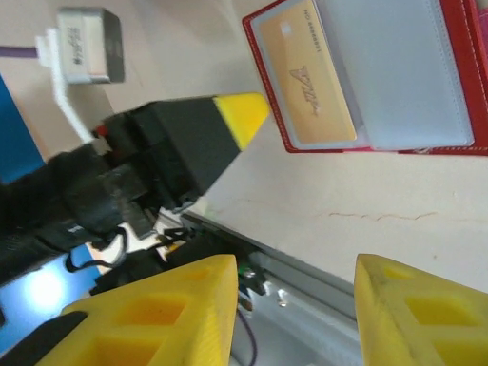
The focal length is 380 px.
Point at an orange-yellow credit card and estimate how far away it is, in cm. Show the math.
Pixel: (291, 34)
Opposite edges: (285, 11), (327, 141)
Size in the image = √((327 − 285)² + (141 − 11)²) = 137 px
True size ≈ 8.4 cm
Distance from the camera = focal length × true size / size in the image = 380 × 8.4 / 137 = 23.3 cm
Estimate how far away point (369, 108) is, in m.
0.199
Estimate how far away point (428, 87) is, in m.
0.168
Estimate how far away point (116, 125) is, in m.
0.205
